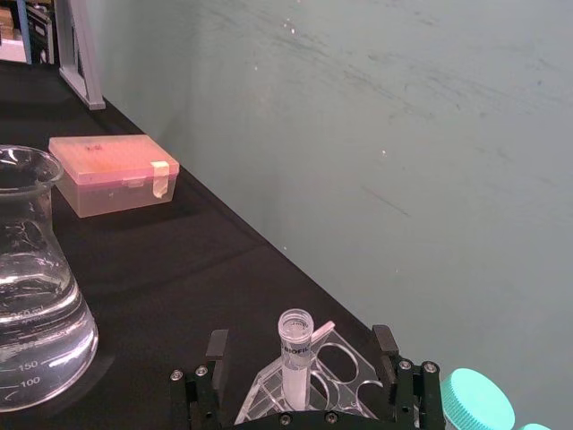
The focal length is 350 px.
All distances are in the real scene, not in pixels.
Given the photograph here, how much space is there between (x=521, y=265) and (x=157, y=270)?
56.7cm

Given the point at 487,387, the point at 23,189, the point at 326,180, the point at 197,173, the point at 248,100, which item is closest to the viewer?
the point at 23,189

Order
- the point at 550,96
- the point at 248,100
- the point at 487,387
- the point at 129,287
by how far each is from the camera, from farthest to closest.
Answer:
the point at 248,100 → the point at 550,96 → the point at 129,287 → the point at 487,387

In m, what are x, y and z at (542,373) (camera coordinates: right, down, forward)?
(0.438, 0.268, 0.595)

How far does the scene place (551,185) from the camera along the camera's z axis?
1.728ft

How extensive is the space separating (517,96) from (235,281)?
1.649 feet

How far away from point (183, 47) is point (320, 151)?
558mm

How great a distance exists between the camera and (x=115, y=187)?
0.381 metres

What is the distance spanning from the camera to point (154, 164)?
407 millimetres

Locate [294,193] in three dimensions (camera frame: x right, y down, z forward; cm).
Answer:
(2.2, -5.6, 87.4)

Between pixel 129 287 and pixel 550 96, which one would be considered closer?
pixel 129 287

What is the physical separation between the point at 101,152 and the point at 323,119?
0.494 metres

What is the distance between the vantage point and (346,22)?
0.686 meters

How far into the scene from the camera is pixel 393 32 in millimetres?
632

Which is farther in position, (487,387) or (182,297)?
(182,297)

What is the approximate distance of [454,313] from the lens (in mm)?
673

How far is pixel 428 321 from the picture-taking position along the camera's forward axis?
0.715 meters

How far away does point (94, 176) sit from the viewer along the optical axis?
36.0 centimetres

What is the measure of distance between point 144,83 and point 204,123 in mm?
355

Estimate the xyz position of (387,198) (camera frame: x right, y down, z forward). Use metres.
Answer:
(0.206, -0.035, 0.713)

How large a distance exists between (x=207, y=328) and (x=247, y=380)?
59 mm

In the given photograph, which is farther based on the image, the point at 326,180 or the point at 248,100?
the point at 248,100

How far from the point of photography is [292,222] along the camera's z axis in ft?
2.959
